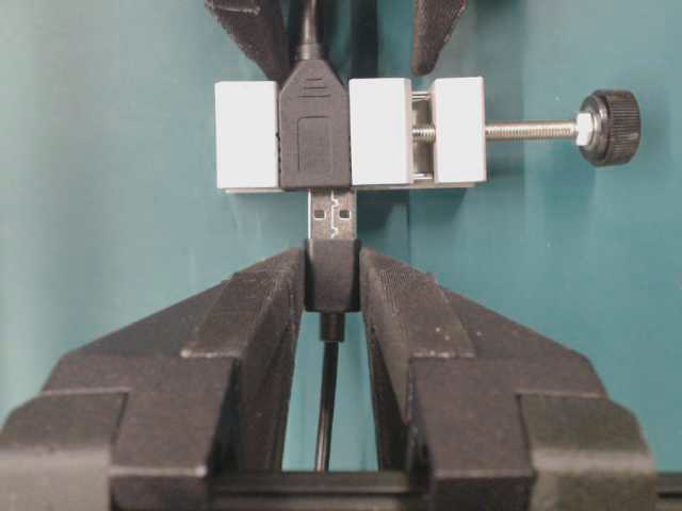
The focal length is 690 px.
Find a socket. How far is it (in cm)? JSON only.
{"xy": [314, 132], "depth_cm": 14.0}
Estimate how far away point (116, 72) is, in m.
0.16
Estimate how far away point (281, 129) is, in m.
0.14
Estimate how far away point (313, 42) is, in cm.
15.9
